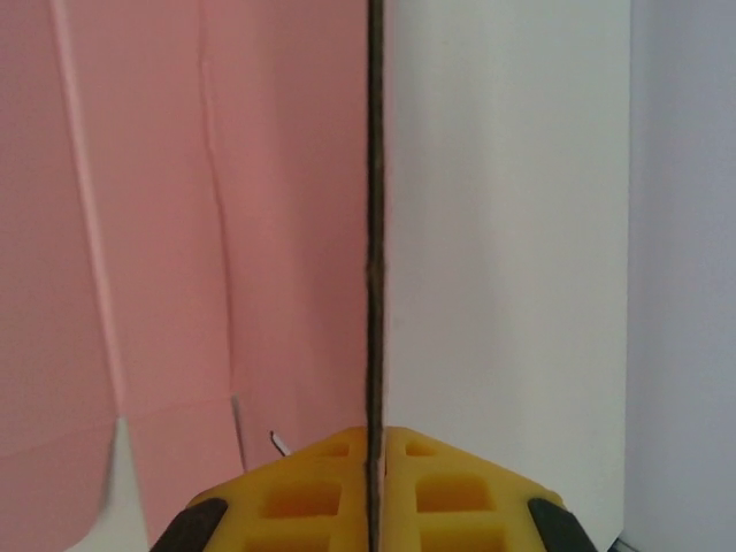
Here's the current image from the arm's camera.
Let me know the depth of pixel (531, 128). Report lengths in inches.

9.9 in

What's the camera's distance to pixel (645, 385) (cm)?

41.9 cm

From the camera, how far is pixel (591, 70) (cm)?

27.7 cm

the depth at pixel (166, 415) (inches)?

6.4 in

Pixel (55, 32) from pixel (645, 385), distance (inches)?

19.1 in

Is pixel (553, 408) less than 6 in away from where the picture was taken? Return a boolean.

false

